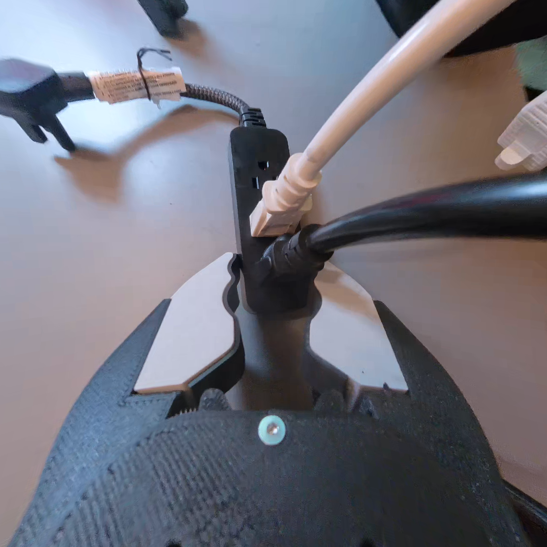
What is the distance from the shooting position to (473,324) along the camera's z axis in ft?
0.530

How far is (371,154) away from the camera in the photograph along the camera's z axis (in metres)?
0.181

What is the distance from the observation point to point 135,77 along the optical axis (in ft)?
0.493

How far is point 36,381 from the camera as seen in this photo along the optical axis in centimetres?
13.5

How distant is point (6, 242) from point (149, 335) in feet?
0.510

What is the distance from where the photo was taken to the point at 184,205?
0.534ft

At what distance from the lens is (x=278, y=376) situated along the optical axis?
14.6 cm

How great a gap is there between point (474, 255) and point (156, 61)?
289 mm

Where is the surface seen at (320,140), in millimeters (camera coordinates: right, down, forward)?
(16, -44, 75)

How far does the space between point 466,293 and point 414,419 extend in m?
0.153

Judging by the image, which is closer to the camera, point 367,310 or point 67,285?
point 367,310

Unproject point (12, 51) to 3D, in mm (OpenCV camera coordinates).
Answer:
(-200, -170, 176)

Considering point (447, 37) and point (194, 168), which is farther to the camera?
point (194, 168)

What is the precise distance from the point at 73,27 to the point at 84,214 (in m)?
0.163

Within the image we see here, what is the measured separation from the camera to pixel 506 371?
0.157m

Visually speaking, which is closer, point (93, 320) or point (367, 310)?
point (367, 310)

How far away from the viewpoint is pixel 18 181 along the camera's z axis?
0.515 feet

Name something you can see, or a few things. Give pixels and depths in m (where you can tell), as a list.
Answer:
- grey table (118, 236): 0.155 m
- black power strip (257, 189)
- beige plug (281, 204): 0.098 m
- braided black lead (219, 94): 0.169 m
- black plug (284, 260): 0.099 m
- paper tag (136, 84): 0.152 m
